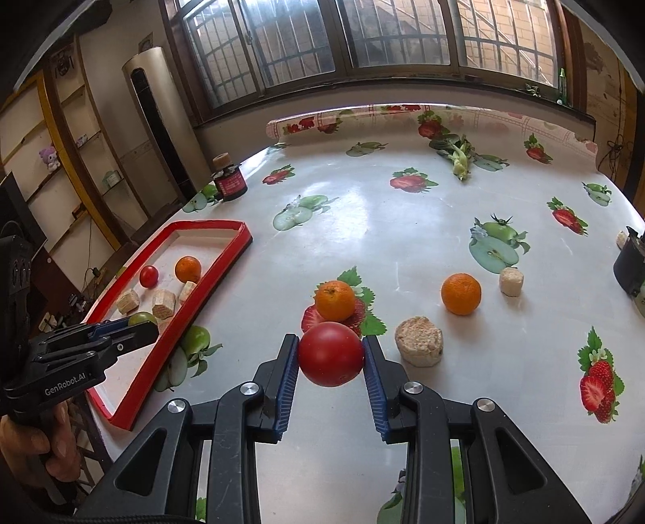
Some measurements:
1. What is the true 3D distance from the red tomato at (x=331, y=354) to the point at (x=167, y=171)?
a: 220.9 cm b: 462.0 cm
a: 220.9 cm
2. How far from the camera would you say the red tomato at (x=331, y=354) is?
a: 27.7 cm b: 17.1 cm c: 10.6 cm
c: 10.6 cm
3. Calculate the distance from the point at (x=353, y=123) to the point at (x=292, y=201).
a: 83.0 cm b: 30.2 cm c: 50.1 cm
b: 30.2 cm
